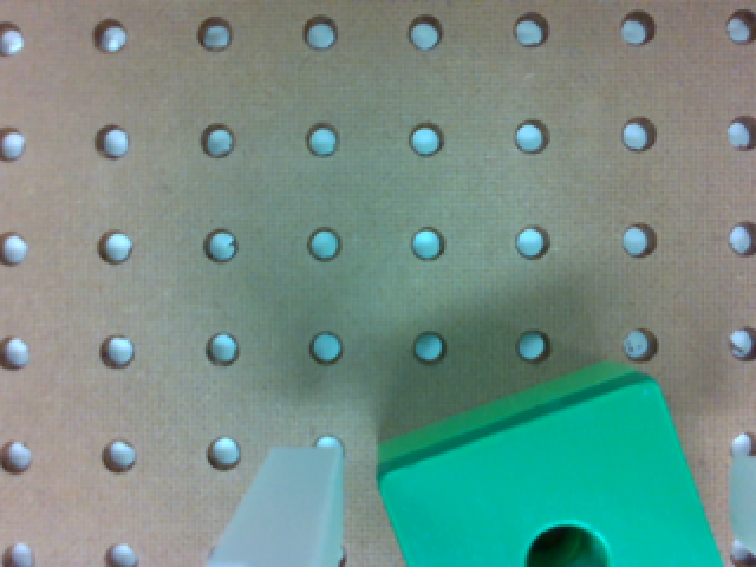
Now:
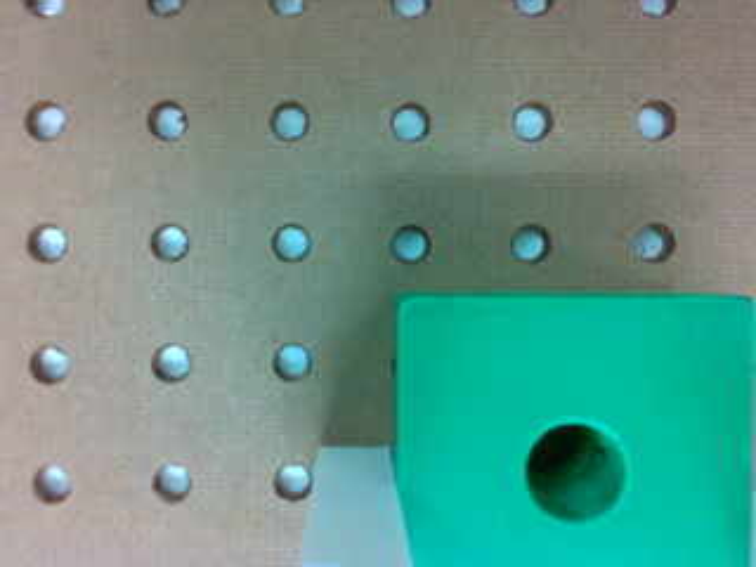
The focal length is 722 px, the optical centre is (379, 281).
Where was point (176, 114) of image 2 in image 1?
[227, 239]
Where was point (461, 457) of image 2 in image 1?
[478, 547]
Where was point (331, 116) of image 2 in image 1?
[360, 240]
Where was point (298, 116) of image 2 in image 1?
[332, 239]
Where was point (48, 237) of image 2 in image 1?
[117, 345]
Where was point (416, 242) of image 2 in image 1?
[434, 345]
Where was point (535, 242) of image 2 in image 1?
[537, 343]
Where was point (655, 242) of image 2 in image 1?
[641, 342]
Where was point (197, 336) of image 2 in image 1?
[246, 430]
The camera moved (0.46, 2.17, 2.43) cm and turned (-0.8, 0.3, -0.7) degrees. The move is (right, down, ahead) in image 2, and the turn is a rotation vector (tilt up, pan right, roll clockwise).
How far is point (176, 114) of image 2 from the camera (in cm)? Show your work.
In image 1: (227, 239)
Lens distortion: small
Without the rotation = (227, 239) rotated by (0.8, -0.3, 0.7) degrees = (223, 227)
Parallax in y = 227 − 114 = 113 px
Pixels from centre = 227 − 281 = -54 px
Depth = (focal length × move down − pixels from centre × move ahead) / parallax = (722 × 2.17 − (-54) × 2.43) / 113 = (1566.74 − (-131.22)) / 113 = 1697.96 / 113 = 15.0 cm
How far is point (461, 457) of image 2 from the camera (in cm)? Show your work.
In image 1: (478, 547)
Lens distortion: small
Without the rotation = (478, 547) rotated by (0.8, -0.3, 0.7) degrees = (470, 537)
Parallax in y = 537 − 457 = 80 px
Pixels from centre = 537 − 281 = 256 px
Depth = (focal length × move down − pixels from centre × move ahead) / parallax = (722 × 2.17 − 256 × 2.43) / 80 = (1566.74 − 622.08) / 80 = 944.66 / 80 = 11.8 cm
